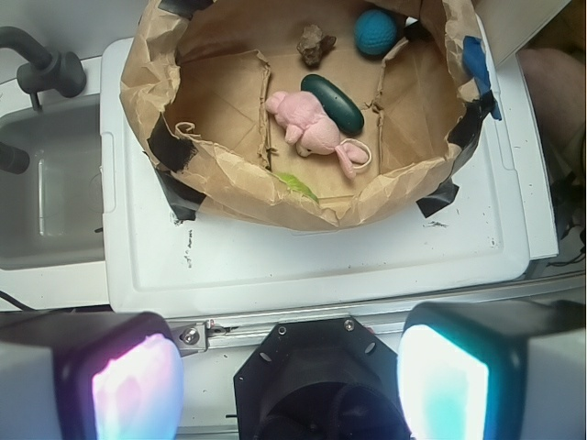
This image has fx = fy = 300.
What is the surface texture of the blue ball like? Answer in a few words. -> bumpy and dimpled
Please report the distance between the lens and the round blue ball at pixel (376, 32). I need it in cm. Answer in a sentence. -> The round blue ball at pixel (376, 32) sits about 27.1 cm away.
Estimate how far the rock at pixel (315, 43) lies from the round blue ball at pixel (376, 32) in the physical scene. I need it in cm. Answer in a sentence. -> I get 5.7 cm.
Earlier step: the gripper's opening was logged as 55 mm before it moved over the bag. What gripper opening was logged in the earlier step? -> The logged gripper opening was 55 mm.
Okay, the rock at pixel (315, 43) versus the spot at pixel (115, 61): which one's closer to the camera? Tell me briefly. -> The rock at pixel (315, 43).
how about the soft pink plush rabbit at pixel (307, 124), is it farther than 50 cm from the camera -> nope
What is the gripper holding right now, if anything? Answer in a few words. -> nothing
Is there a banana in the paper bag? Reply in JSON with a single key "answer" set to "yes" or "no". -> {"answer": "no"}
